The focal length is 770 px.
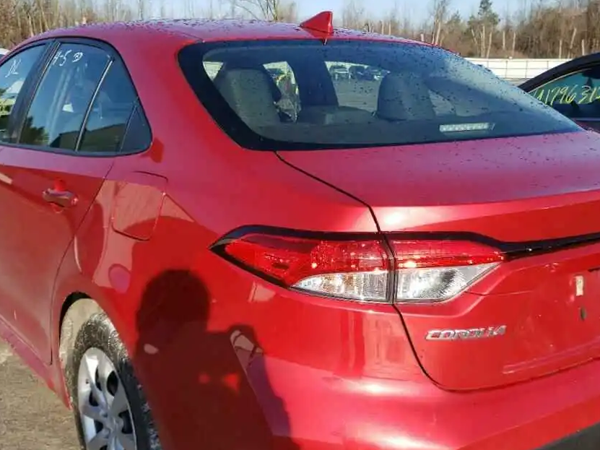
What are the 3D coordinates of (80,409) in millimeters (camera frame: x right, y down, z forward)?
(-779, 654, 2701)

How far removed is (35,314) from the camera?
299 centimetres

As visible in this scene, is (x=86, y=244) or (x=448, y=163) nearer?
(x=448, y=163)

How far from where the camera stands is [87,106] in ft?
9.20

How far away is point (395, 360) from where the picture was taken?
5.80 feet

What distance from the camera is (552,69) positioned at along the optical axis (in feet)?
18.9

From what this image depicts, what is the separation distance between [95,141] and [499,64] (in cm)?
2583

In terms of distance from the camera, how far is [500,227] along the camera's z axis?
1.80 m

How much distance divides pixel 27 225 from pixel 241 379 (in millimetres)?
1472

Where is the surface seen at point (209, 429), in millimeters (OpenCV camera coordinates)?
(-239, 537, 1990)

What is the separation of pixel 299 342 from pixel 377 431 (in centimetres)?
28

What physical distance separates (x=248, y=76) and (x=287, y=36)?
459mm

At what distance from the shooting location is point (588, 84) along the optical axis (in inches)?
215

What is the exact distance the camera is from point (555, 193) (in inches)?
74.7

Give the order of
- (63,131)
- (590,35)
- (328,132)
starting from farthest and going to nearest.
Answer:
(590,35) > (63,131) > (328,132)

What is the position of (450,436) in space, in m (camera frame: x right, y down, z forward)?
(0.35, 0.50, 1.76)

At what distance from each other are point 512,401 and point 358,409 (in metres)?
0.40

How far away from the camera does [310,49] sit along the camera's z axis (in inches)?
112

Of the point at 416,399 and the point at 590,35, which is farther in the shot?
the point at 590,35

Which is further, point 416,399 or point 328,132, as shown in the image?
point 328,132

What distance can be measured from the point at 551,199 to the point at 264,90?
1.02m

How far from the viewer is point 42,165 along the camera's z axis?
2.89m

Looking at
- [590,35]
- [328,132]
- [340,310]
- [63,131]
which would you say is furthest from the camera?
[590,35]
